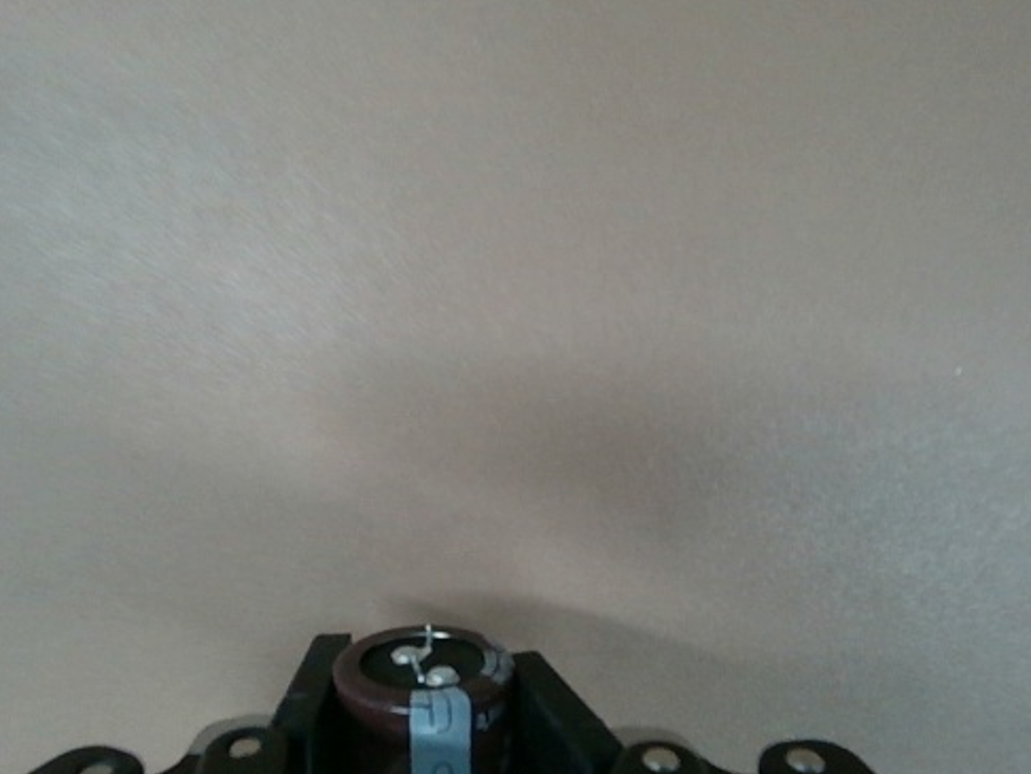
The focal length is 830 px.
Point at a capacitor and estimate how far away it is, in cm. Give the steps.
Pixel: (423, 690)
Edge pixels: (344, 763), (510, 763)
Size in the image = 510 − 344 = 166 px
True size ≈ 2.7 cm
Distance = focal length × true size ÷ size in the image = 830 × 2.7 ÷ 166 = 13.5 cm
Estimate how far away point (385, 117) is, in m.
0.186
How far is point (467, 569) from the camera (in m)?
0.193
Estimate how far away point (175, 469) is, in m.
0.192
